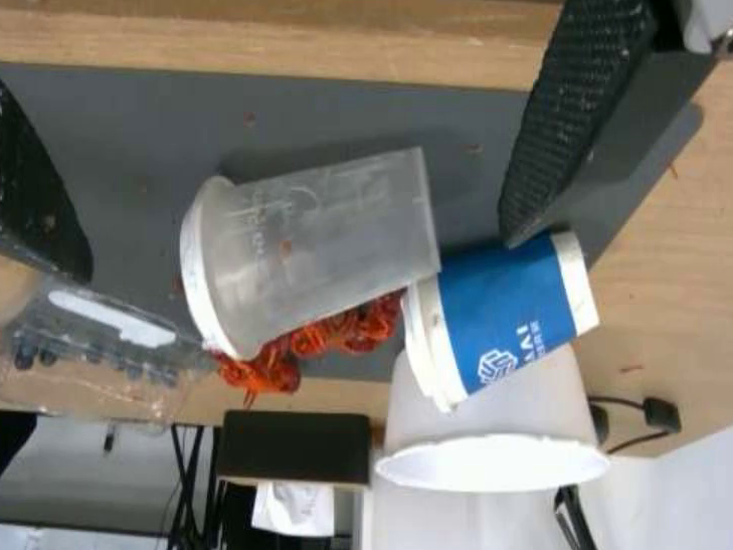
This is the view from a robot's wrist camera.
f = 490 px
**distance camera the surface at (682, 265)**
40 cm.

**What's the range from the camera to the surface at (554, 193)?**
10 cm.

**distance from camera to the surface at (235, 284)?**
28 cm.

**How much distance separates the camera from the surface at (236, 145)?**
30 cm.

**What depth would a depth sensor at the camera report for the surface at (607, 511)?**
82 cm.

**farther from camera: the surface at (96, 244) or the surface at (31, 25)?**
The surface at (96, 244).

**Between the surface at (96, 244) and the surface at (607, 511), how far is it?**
82 cm.

